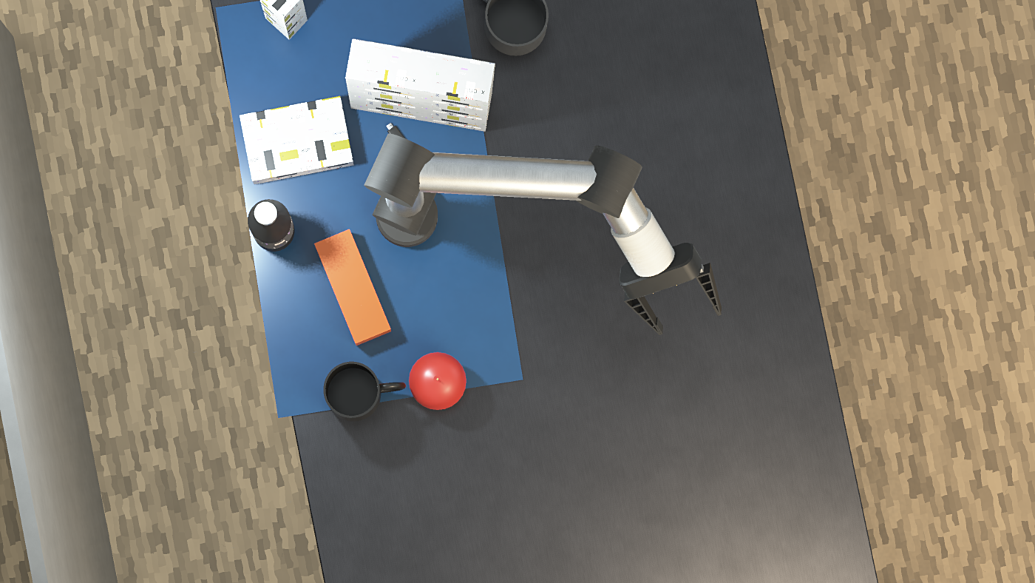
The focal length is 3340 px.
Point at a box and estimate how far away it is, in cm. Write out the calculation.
Position in the image: (296, 140)
Opposite edges: (246, 149), (346, 130)
Apparent size = √((346 - 246)² + (149 - 130)²) = 102 px
Physical size ≈ 14.6 cm
Depth = focal length × physical size / apparent size = 3340 × 14.6 / 102 = 478.1 cm
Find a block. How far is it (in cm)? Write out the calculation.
Position in the image: (353, 287)
Opposite edges: (332, 237), (373, 338)
Apparent size = √((373 - 332)² + (338 - 237)²) = 109 px
Physical size ≈ 15.7 cm
Depth = focal length × physical size / apparent size = 3340 × 15.7 / 109 = 481.1 cm
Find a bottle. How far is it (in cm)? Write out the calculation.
Position in the image: (270, 225)
Opposite edges: (252, 234), (290, 215)
Apparent size = √((290 - 252)² + (234 - 215)²) = 42 px
Physical size ≈ 5.9 cm
Depth = focal length × physical size / apparent size = 3340 × 5.9 / 42 = 469.2 cm
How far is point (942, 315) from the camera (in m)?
5.534
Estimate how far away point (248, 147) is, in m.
4.773
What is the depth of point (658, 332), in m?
4.499
